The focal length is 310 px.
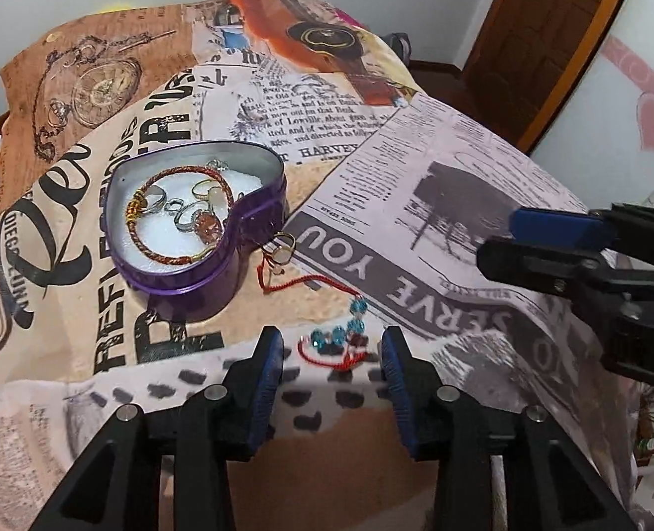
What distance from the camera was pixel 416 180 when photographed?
203 mm

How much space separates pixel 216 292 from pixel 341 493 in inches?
3.72

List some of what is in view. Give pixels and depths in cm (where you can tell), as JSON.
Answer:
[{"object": "purple heart-shaped tin", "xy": [193, 232], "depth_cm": 12.9}, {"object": "gold ring", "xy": [283, 247]}, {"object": "red-gold bangle", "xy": [173, 217]}, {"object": "wooden door", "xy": [557, 13]}]

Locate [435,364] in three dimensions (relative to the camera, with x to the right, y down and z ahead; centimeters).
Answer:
(4.8, 4.4, 12.6)

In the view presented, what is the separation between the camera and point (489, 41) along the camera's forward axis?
136.8cm

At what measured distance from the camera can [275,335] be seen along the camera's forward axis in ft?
0.363

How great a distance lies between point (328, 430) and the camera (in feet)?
0.331

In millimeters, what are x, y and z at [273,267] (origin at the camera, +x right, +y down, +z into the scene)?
(-27, 1, 154)

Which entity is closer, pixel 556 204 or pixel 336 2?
pixel 556 204

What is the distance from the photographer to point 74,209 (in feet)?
0.567

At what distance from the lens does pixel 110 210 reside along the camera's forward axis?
4.84 inches

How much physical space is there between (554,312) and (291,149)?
0.669 ft

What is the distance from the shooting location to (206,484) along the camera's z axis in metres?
0.047

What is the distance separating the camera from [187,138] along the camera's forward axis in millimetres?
200

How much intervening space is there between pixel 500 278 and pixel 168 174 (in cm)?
17.5

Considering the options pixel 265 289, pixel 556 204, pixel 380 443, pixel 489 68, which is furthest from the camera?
pixel 489 68

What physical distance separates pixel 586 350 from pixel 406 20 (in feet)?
6.279

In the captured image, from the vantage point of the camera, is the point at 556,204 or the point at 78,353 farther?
the point at 556,204
